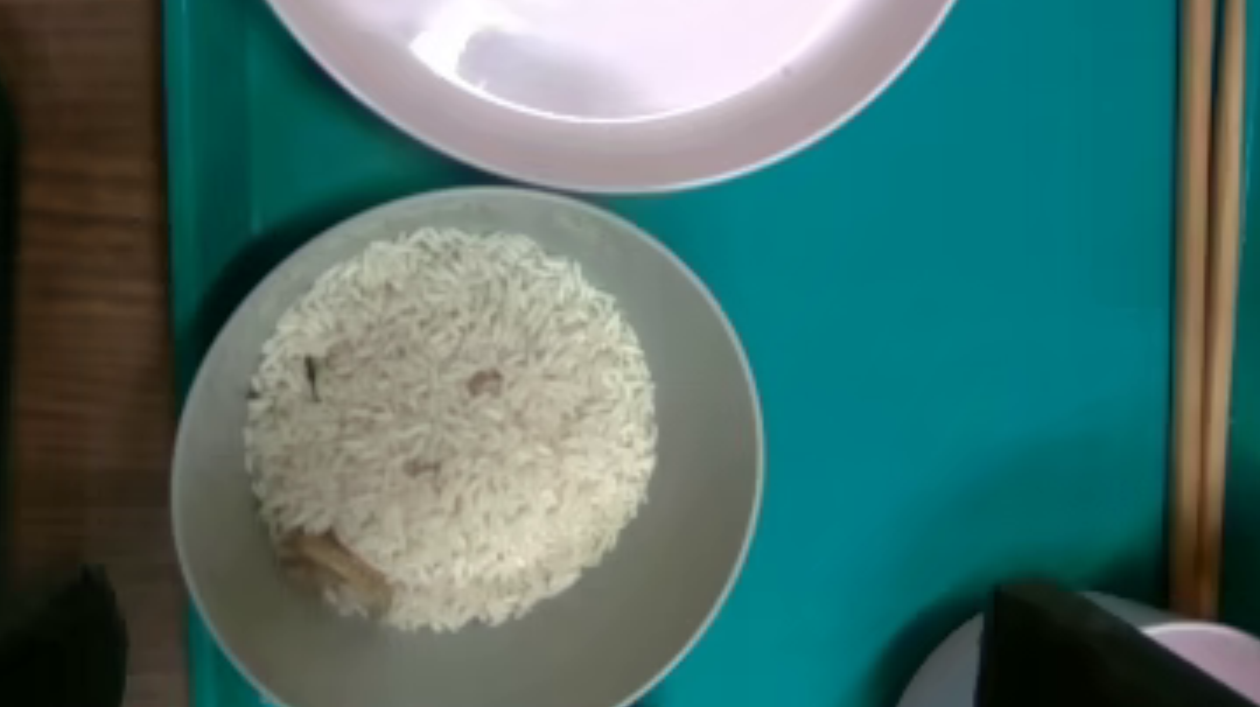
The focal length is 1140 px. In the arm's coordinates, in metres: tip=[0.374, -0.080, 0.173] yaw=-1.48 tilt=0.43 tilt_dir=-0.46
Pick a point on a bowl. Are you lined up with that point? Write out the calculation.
Bowl: pixel (477, 691)
Going straight down, the gripper lands at: (377, 299)
Error right in the image ~ 0.020 m
Error up in the image ~ -0.087 m
Image right, in the arm's axes = (cos(yaw), sin(yaw)) = (cos(-1.48), sin(-1.48)) = (0.091, -0.996)
Image up, in the arm's axes = (-sin(yaw), cos(yaw)) = (0.996, 0.091)
Move = error right * image right + error up * image up = 0.020 * (0.091, -0.996) + (-0.087) * (0.996, 0.091) = (-0.085, -0.028) m
Goal = tip + move = (0.374, -0.080) + (-0.085, -0.028) = (0.289, -0.108) m
Length of the move = sqrt((-0.085)**2 + (-0.028)**2) = 0.089 m
Lined up (within 0.02 m)? 0.089 >= 0.02, so no
